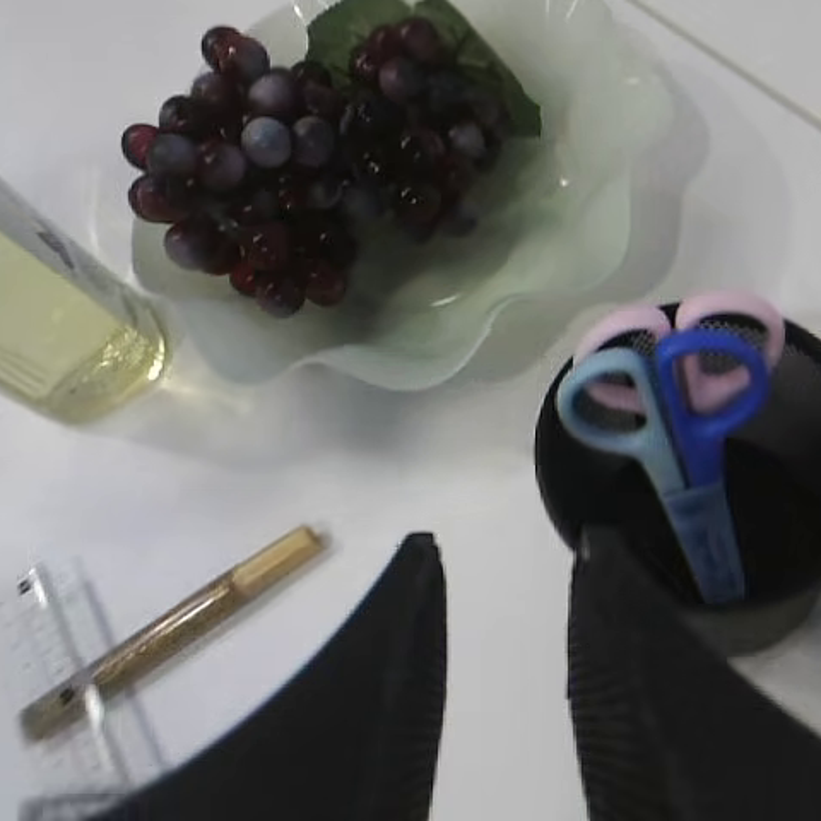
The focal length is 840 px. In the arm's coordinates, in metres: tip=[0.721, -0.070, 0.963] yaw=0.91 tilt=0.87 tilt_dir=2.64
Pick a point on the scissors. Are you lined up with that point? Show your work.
Scissors: pixel (679, 430)
Spot straight below the gripper: (593, 672)
Error right in the image ≈ 0.031 m
Error up in the image ≈ 0.051 m
Image right, in the arm's axes = (cos(yaw), sin(yaw)) = (cos(0.91), sin(0.91)) = (0.614, 0.790)
Image up, in the arm's axes = (-sin(yaw), cos(yaw)) = (-0.790, 0.614)
Move = error right × image right + error up × image up = 0.031 × (0.614, 0.790) + 0.051 × (-0.790, 0.614) = (-0.021, 0.056) m
New position = tip + move = (0.721, -0.070) + (-0.021, 0.056) = (0.700, -0.014) m
Distance to move = √((-0.021)² + 0.056²) = 0.060 m
Lined up (within 0.02 m)? 0.060 ≥ 0.02, so no
